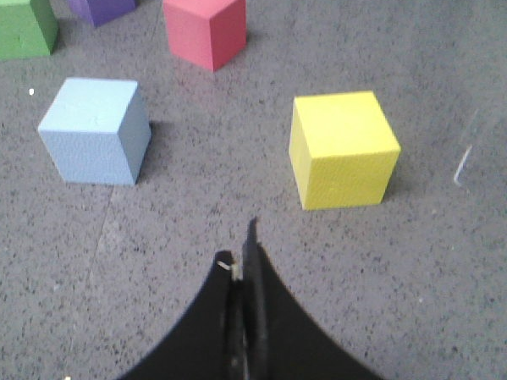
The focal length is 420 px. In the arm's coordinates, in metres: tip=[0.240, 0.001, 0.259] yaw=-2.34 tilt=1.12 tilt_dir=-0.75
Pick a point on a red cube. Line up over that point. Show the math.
Red cube: at (205, 12)
Spot straight below the gripper: below the image
Offset right in the image ≈ -0.035 m
Offset up in the image ≈ 0.329 m
Image right, in the arm's axes = (cos(yaw), sin(yaw)) = (cos(-2.34), sin(-2.34)) = (-0.696, -0.718)
Image up, in the arm's axes = (-sin(yaw), cos(yaw)) = (0.718, -0.696)
Move = offset right * image right + offset up * image up = -0.035 * (-0.696, -0.718) + 0.329 * (0.718, -0.696) = (0.261, -0.204) m
Target = tip + move = (0.240, 0.001) + (0.261, -0.204) = (0.501, -0.203) m
Distance to move = sqrt(0.261^2 + (-0.204)^2) = 0.331 m
Lined up before moving (within 0.02 m)? 0.331 >= 0.02, so no
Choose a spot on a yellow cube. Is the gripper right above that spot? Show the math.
Yellow cube: at (344, 147)
Spot straight below the gripper: below the image
Offset right in the image ≈ 0.064 m
Offset up in the image ≈ 0.143 m
Image right, in the arm's axes = (cos(yaw), sin(yaw)) = (cos(-2.34), sin(-2.34)) = (-0.696, -0.718)
Image up, in the arm's axes = (-sin(yaw), cos(yaw)) = (0.718, -0.696)
Move = offset right * image right + offset up * image up = 0.064 * (-0.696, -0.718) + 0.143 * (0.718, -0.696) = (0.058, -0.145) m
Target = tip + move = (0.240, 0.001) + (0.058, -0.145) = (0.298, -0.144) m
Distance to move = sqrt(0.058^2 + (-0.145)^2) = 0.156 m
Lined up (within 0.02 m)? 0.156 >= 0.02, so no
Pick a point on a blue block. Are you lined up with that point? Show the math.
Blue block: at (94, 129)
Spot straight below the gripper: below the image
Offset right in the image ≈ -0.110 m
Offset up in the image ≈ 0.170 m
Image right, in the arm's axes = (cos(yaw), sin(yaw)) = (cos(-2.34), sin(-2.34)) = (-0.696, -0.718)
Image up, in the arm's axes = (-sin(yaw), cos(yaw)) = (0.718, -0.696)
Move = offset right * image right + offset up * image up = -0.110 * (-0.696, -0.718) + 0.170 * (0.718, -0.696) = (0.199, -0.039) m
Target = tip + move = (0.240, 0.001) + (0.199, -0.039) = (0.439, -0.038) m
Distance to move = sqrt(0.199^2 + (-0.039)^2) = 0.203 m
Lined up (within 0.02 m)? 0.203 >= 0.02, so no
